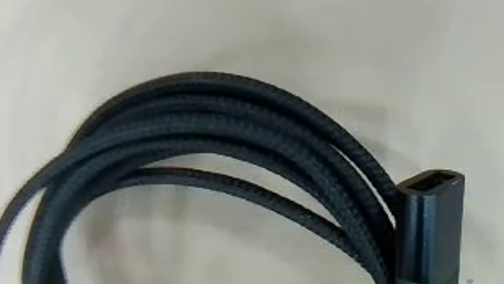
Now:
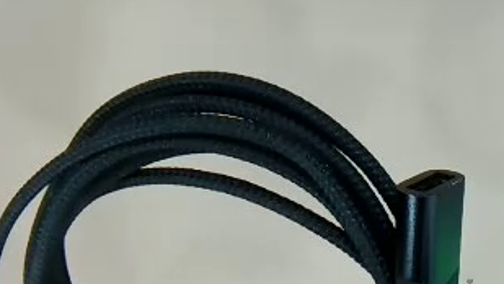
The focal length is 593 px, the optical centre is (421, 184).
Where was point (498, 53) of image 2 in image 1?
out of view
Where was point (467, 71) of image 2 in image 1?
[480, 248]
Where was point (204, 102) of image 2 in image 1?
on the gripper
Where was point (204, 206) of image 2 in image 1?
out of view
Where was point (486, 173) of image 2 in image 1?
out of view
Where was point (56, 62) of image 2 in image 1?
out of view
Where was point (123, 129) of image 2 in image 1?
on the gripper
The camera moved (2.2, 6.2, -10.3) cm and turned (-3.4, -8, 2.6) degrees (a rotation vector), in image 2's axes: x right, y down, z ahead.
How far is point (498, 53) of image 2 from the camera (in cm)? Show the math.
In image 1: out of view, so can't triangulate
Depth by eye ≈ 27.7 cm
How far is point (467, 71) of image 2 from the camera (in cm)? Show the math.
In image 1: (480, 248)
Lens distortion: small
Without the rotation = (480, 248) rotated by (3.4, 8, -2.6) degrees = (567, 209)
Disparity in y = 209 - 71 = 138 px
Pixels from centre = 209 - 184 = 25 px
Depth = (focal length · move down - pixels from centre · move ahead) / disparity = (593 · 6.2 - 25 · (-10.3)) / 138 = (3676.6 - (-257.5)) / 138 = 3934.1 / 138 = 28.5 cm
